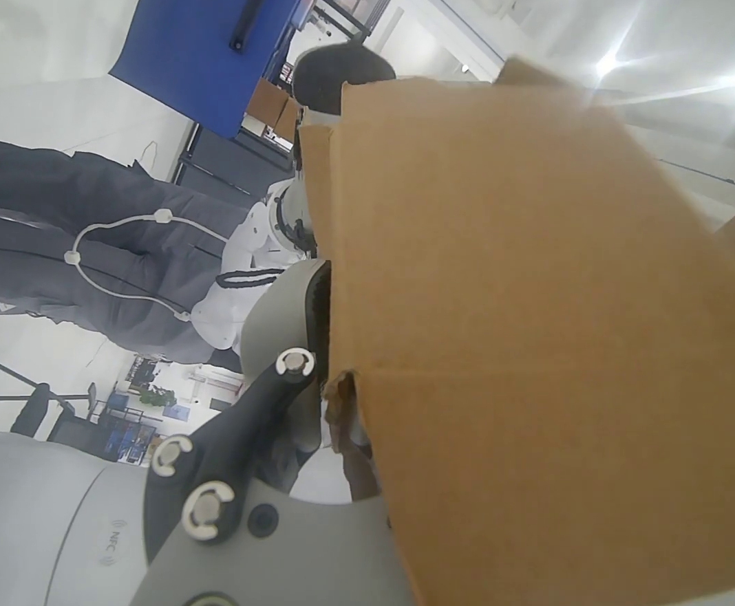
the spot at (x=33, y=1) range from camera: 21 centimeters.
distance between the spot at (x=442, y=184) and the spot at (x=33, y=1): 39 centimeters.
farther one between the spot at (x=3, y=335) and the spot at (x=95, y=194): The spot at (x=3, y=335).
closest between the spot at (x=387, y=170) and the spot at (x=86, y=549): The spot at (x=387, y=170).
distance the spot at (x=387, y=170) to the spot at (x=3, y=335): 258 centimeters.
measured depth of the spot at (x=502, y=199): 10 centimeters.
